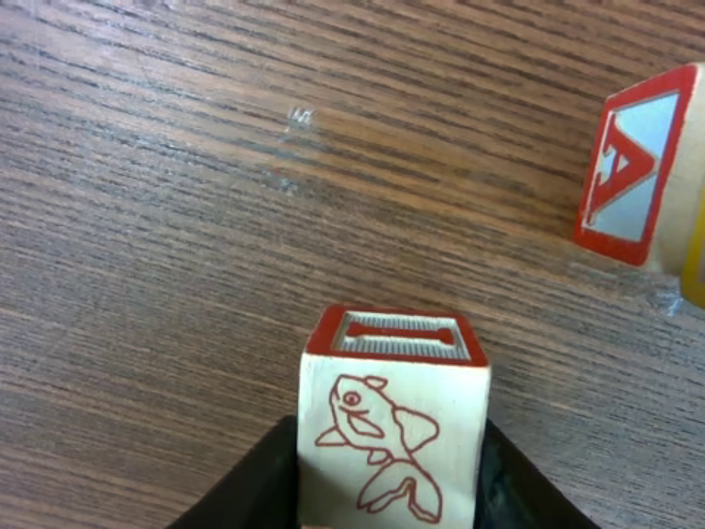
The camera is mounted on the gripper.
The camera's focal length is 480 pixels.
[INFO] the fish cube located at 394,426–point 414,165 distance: 2.0 in
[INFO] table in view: yep
